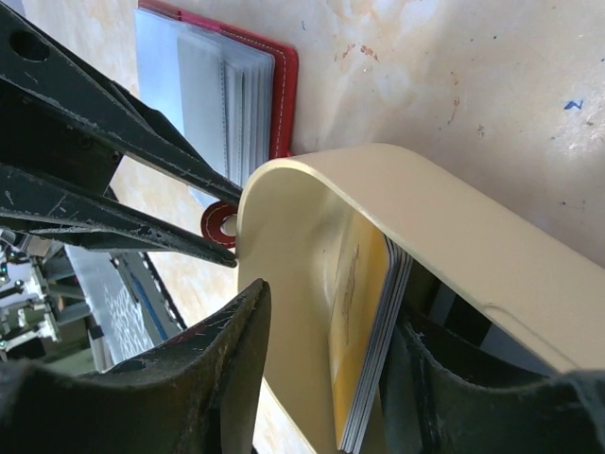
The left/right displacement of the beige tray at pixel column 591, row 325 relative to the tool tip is 2 in right.
